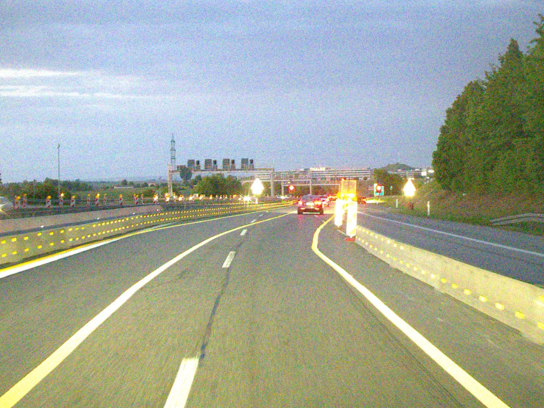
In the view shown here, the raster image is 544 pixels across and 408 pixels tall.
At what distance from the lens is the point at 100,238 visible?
3452 centimetres

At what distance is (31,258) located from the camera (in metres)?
24.9

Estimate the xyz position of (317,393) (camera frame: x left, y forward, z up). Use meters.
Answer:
(-0.34, 8.82, -1.41)

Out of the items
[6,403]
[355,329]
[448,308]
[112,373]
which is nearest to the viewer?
[6,403]

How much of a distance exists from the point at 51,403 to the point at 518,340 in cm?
574

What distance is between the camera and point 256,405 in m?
8.48

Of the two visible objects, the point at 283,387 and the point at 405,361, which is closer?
the point at 283,387

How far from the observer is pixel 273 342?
465 inches

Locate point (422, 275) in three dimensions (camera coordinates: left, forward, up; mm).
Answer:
(-2682, 21058, -1272)

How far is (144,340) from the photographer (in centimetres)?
1195

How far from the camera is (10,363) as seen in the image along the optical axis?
10.3 m

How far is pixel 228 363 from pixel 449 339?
2.99 meters

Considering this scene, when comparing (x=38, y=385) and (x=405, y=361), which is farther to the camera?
(x=405, y=361)

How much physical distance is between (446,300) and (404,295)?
0.84 m

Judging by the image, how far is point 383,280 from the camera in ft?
67.4

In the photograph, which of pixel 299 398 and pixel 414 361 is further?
pixel 414 361

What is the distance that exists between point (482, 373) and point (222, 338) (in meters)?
3.07

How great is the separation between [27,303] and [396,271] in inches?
353

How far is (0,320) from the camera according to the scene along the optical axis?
13.4 m

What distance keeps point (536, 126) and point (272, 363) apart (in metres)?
61.6

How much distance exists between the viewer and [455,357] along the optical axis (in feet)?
36.1

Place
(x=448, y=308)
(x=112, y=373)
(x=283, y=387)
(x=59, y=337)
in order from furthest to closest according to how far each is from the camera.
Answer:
1. (x=448, y=308)
2. (x=59, y=337)
3. (x=112, y=373)
4. (x=283, y=387)

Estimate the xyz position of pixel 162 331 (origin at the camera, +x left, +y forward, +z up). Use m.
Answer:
(1.18, 12.73, -1.37)
